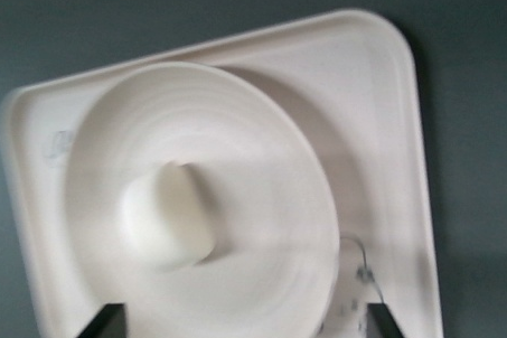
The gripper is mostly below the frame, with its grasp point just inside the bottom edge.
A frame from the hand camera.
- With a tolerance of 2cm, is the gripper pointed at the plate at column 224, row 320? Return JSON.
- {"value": false}
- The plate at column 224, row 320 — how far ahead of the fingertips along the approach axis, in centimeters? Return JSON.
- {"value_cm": 12.6}
